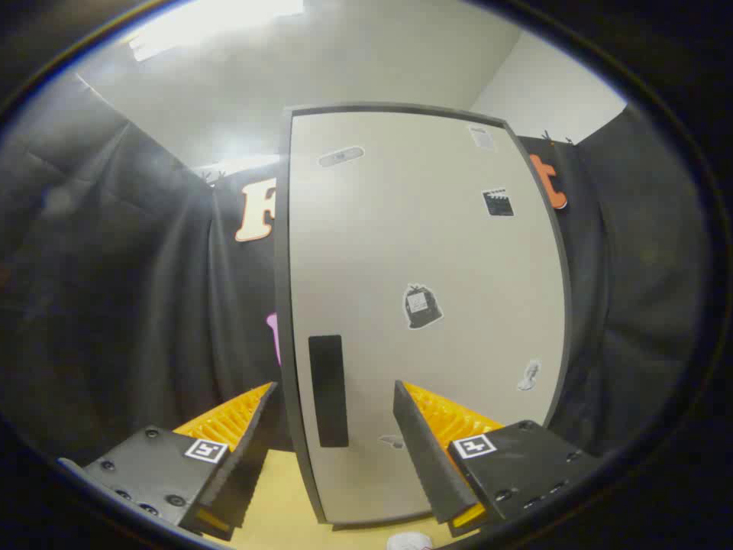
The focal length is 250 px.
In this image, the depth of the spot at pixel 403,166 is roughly 0.26 m.
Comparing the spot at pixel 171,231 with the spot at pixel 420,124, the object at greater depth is the spot at pixel 171,231.
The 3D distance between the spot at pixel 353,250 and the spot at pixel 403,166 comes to 0.13 m.
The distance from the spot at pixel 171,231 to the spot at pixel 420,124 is 0.87 m.
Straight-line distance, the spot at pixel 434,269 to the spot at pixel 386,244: 0.05 m.
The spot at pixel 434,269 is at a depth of 0.24 m.
